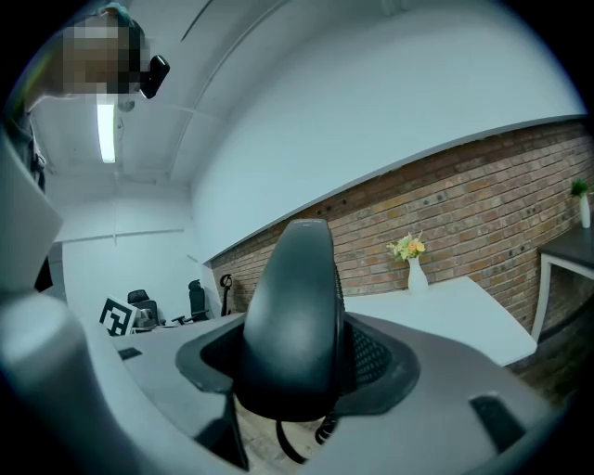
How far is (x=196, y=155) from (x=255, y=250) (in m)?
1.87

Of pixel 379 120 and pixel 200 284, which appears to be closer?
pixel 379 120

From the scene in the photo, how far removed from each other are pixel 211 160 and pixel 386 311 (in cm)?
239.5

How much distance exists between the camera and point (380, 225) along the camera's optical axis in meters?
0.74

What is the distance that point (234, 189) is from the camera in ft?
4.27

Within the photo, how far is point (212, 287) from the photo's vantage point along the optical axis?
211.4cm

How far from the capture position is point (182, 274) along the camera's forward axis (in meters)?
1.86

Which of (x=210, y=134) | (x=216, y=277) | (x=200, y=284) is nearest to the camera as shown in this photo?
(x=210, y=134)

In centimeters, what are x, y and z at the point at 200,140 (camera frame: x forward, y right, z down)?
(149.7, -137.1, -139.8)

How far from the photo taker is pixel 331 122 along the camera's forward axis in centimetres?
69.0

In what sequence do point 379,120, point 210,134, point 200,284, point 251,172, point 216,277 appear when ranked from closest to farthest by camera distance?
point 379,120 < point 251,172 < point 210,134 < point 200,284 < point 216,277

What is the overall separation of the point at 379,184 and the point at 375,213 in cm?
17.7

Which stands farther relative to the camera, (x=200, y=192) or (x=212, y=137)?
(x=200, y=192)

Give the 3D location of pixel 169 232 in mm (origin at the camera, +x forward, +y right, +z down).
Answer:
(1849, -2142, -122)

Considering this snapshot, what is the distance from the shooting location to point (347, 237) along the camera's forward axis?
2.840 feet

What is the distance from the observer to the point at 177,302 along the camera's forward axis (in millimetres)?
1688

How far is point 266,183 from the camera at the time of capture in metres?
1.03

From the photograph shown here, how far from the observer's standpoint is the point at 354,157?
0.66 meters

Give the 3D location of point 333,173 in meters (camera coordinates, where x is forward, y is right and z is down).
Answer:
(0.732, 0.198, -0.374)

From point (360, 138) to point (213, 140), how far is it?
6.654ft

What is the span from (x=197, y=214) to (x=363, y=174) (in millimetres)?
2431

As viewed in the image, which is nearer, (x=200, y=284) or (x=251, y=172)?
(x=251, y=172)

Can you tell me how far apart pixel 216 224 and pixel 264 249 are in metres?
0.78
